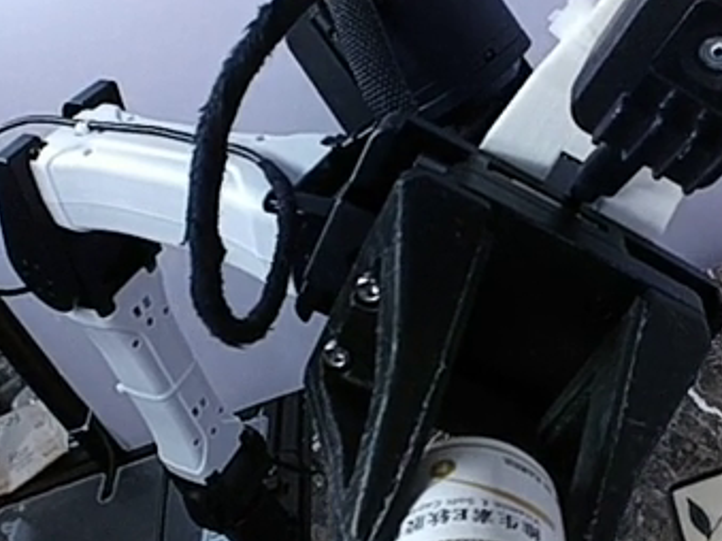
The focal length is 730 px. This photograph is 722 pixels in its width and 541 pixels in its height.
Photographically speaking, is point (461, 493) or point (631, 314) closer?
point (461, 493)

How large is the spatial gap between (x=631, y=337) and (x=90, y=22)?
640 mm

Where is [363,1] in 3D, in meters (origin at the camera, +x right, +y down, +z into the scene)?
(-0.001, -0.085, 0.220)

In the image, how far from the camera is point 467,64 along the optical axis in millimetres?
225

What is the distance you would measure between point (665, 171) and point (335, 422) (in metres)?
0.09

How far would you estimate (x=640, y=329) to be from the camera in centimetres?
14.5

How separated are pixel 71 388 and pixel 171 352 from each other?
419mm

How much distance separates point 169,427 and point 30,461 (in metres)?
0.56

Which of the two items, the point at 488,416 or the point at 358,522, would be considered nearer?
the point at 358,522

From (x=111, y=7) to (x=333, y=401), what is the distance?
1.949 ft

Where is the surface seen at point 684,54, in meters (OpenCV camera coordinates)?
(0.057, -0.040, 0.118)

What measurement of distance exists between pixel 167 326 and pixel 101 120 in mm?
170

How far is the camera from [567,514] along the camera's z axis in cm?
12.5

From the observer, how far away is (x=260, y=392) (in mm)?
886

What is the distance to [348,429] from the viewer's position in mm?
150

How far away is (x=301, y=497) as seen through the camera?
2.364 ft

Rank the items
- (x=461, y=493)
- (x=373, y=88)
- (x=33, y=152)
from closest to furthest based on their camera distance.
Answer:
(x=461, y=493)
(x=373, y=88)
(x=33, y=152)

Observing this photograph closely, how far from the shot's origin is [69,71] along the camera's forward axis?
66.5 cm

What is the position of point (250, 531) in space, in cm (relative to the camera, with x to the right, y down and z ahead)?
(-10.5, 23.6, 63.6)

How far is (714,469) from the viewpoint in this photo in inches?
20.32

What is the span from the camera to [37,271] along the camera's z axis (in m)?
0.43

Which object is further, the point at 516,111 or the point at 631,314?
the point at 516,111

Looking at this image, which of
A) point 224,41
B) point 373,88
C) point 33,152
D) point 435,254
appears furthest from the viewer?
point 224,41
